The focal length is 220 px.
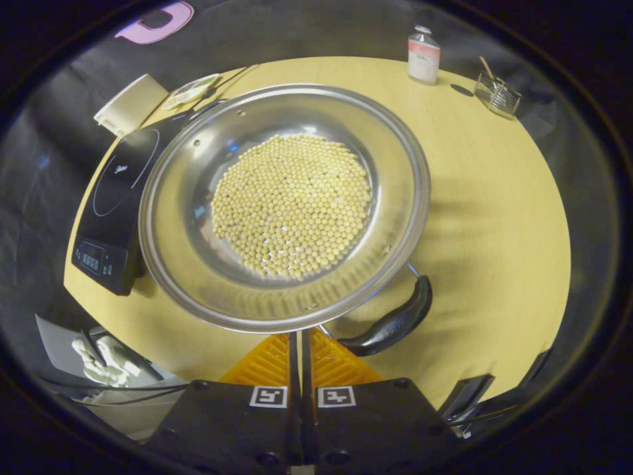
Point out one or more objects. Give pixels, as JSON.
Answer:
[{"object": "desk", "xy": [490, 197]}, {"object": "induction cooktop", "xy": [116, 191]}]

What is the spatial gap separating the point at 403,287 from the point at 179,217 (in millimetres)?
276

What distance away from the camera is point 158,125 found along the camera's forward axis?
10.72 inches

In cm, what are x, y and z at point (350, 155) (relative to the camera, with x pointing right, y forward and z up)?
(4.4, 24.5, 11.5)

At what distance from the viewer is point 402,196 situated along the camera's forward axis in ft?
0.590

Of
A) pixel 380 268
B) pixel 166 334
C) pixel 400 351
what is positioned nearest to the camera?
pixel 380 268

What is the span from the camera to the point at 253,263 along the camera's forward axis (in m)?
0.225

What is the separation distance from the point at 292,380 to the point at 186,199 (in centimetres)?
26.4

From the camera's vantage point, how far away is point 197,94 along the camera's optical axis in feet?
1.209

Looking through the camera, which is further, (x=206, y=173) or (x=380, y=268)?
(x=206, y=173)

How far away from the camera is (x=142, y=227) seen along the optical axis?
17.7 cm

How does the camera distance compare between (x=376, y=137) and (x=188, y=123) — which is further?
(x=188, y=123)

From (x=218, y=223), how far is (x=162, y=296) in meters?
0.154

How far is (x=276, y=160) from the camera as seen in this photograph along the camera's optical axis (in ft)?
0.860

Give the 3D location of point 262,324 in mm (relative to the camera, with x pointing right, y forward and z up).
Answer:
(-38, 137, -70)

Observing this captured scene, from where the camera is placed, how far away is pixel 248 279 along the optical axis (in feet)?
0.701

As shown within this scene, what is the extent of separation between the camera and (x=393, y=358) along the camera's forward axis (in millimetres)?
182

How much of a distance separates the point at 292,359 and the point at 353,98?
0.273 metres
